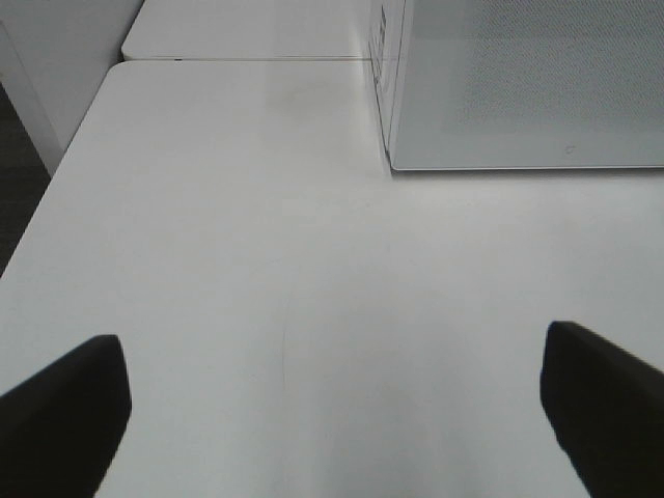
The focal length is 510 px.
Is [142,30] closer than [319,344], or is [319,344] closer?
[319,344]

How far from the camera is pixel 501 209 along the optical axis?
50.4cm

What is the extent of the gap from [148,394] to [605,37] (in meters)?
0.454

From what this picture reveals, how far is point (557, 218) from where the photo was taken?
49.6 cm

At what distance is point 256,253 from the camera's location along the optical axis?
1.526 ft

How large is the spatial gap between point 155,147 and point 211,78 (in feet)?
0.481

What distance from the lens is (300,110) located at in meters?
0.616

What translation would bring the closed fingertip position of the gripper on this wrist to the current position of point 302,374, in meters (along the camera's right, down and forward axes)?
(-0.021, 0.079, 0.265)

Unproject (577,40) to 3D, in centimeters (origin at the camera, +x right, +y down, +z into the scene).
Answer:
(20.3, -15.2, 42.4)

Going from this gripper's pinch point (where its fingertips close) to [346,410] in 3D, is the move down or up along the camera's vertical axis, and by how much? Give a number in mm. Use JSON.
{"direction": "down", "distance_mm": 100}

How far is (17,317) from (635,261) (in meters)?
0.529

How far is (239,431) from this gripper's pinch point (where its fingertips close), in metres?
0.269

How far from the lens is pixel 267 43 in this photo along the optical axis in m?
0.723

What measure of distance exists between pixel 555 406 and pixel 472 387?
28.2 cm

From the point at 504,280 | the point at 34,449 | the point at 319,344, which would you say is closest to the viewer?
the point at 34,449

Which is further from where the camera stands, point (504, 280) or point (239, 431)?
point (504, 280)

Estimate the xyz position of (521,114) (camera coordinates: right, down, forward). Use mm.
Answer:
(177, -103, 476)

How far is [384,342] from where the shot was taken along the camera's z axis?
1.328 feet

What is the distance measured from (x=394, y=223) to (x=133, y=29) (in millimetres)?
513

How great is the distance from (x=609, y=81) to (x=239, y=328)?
0.383 meters

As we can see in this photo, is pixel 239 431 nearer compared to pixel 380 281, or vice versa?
pixel 239 431

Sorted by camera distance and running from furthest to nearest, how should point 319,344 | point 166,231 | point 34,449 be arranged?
point 166,231
point 319,344
point 34,449

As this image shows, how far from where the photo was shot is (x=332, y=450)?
348 millimetres

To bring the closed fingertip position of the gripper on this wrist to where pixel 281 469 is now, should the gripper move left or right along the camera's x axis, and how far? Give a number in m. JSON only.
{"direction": "left", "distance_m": 0.032}

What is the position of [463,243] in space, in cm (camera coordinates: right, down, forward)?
(12.3, 1.6, 47.3)

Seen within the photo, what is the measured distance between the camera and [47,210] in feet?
1.646

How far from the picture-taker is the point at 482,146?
0.503 metres
